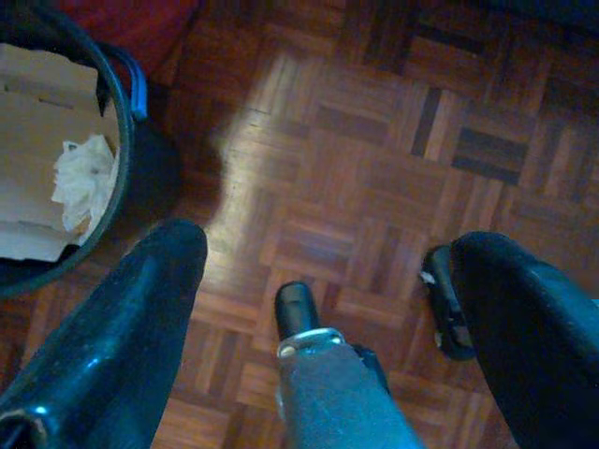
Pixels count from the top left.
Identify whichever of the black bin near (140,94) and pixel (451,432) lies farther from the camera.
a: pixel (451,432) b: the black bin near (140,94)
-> a: pixel (451,432)
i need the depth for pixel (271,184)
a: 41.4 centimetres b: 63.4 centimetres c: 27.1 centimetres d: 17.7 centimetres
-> b: 63.4 centimetres
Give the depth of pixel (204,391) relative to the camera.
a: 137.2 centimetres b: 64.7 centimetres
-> b: 64.7 centimetres
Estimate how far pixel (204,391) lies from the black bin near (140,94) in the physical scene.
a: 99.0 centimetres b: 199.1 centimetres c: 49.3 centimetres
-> c: 49.3 centimetres
